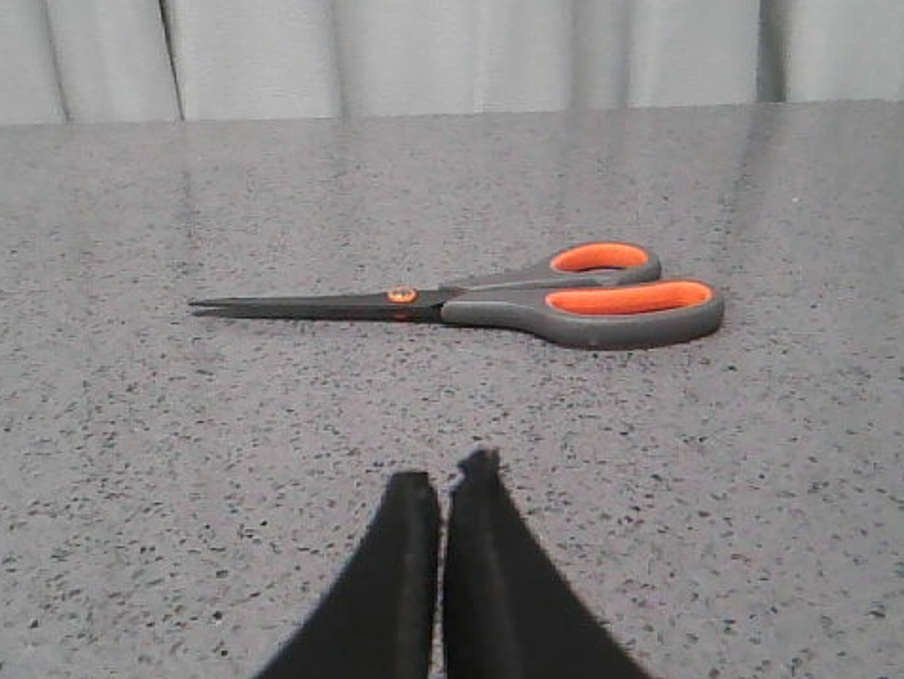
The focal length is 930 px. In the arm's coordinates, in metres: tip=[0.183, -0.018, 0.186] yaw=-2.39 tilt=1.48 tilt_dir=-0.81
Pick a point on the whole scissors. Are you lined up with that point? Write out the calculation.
Whole scissors: at (491, 298)
Spot straight below the gripper: below the image
Offset right in the image ≈ 0.020 m
Offset up in the image ≈ 0.221 m
Image right, in the arm's axes = (cos(yaw), sin(yaw)) = (cos(-2.39), sin(-2.39)) = (-0.731, -0.683)
Image up, in the arm's axes = (-sin(yaw), cos(yaw)) = (0.683, -0.731)
Move = offset right × image right + offset up × image up = 0.020 × (-0.731, -0.683) + 0.221 × (0.683, -0.731) = (0.136, -0.175) m
Target = tip + move = (0.183, -0.018) + (0.136, -0.175) = (0.319, -0.193) m
Length of the move = √(0.136² + (-0.175)²) = 0.222 m
Lined up (within 0.02 m)? 0.222 ≥ 0.02, so no
